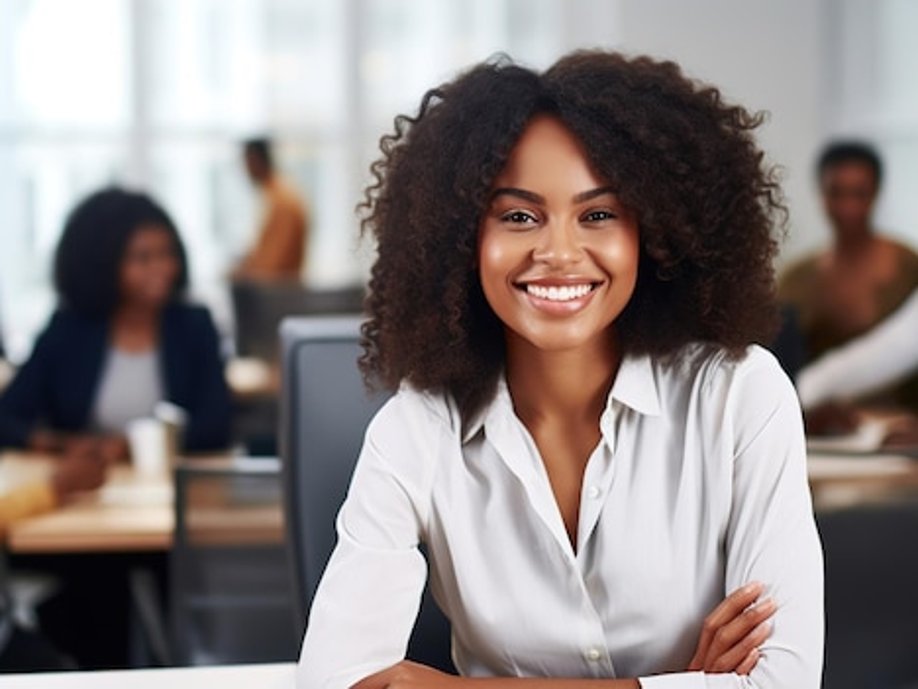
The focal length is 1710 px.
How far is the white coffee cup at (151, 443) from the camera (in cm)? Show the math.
Opposite edges: (148, 417), (148, 476)
Real span: about 11.6 cm
Span in pixels = 476 - 417 = 59 px
Distance from the camera = focal length * real span / span in pixels = 1710 * 11.6 / 59 = 336.2 cm
